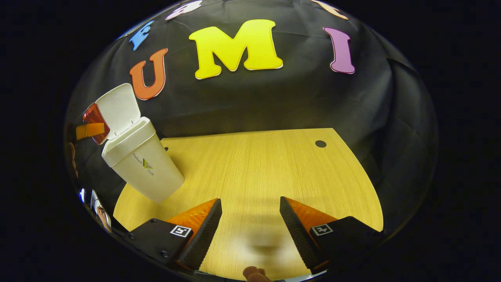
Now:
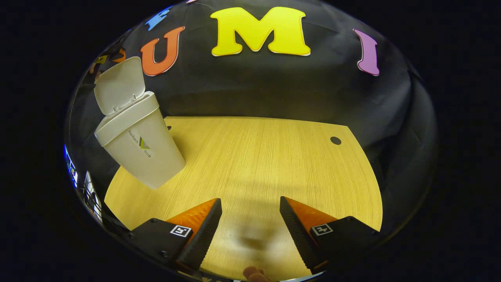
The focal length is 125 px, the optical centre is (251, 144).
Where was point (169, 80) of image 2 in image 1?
[161, 104]
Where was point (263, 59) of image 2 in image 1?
[241, 77]
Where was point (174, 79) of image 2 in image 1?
[165, 103]
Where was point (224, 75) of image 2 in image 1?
[209, 97]
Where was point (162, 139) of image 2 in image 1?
[161, 159]
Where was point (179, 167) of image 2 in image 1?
[179, 183]
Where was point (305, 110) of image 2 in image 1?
[288, 120]
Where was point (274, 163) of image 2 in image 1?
[262, 172]
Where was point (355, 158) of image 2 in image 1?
[343, 158]
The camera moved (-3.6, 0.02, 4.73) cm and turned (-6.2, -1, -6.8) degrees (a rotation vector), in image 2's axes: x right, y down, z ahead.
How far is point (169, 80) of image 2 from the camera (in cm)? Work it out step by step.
Same point in image 1: (161, 104)
Lens distortion: too large to triangulate
Depth ~ 41.6 cm
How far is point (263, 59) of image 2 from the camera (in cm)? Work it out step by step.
Same point in image 1: (241, 77)
Lens distortion: too large to triangulate
Depth ~ 33.9 cm
